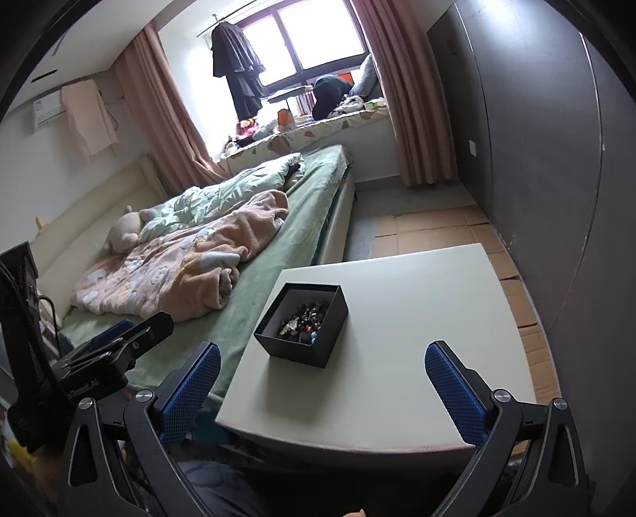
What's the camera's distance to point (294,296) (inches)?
Estimated at 17.1 inches.
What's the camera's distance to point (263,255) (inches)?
Estimated at 25.8 inches.
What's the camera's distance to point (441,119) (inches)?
Estimated at 49.8 inches.
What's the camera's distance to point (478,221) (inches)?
Estimated at 45.2 inches.
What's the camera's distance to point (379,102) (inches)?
Estimated at 55.4 inches.
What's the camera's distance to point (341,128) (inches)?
Estimated at 62.2 inches.
